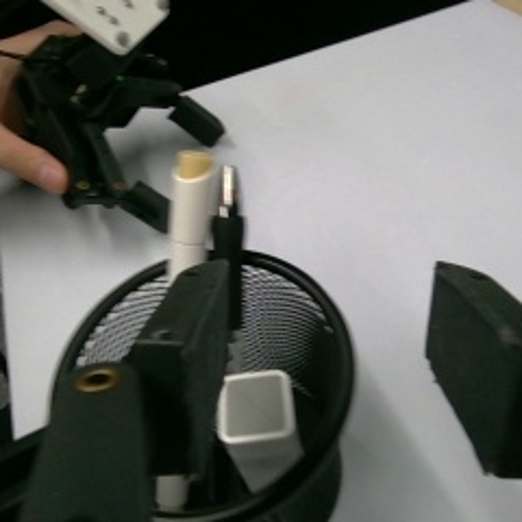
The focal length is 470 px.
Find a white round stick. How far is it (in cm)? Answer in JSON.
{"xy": [188, 212], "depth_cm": 14.9}
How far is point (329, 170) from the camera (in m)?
0.343
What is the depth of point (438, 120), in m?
0.370
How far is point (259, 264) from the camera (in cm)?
16.3
